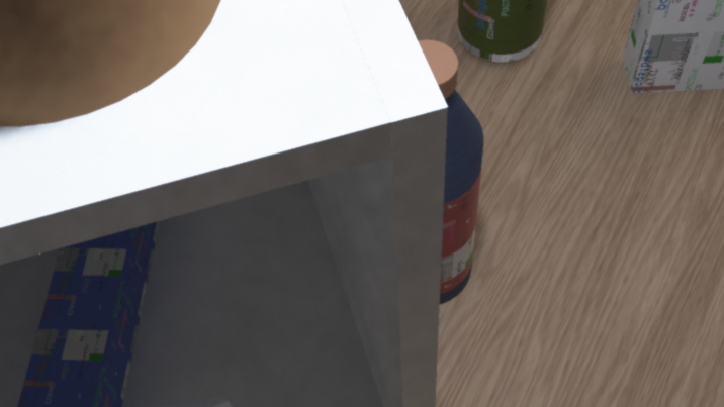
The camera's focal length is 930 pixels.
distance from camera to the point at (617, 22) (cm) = 73.0
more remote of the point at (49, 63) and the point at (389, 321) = point at (389, 321)
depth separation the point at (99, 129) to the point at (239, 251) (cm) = 34.9
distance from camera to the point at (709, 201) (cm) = 63.5
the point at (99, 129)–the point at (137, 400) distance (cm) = 33.2
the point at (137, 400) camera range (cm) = 55.9
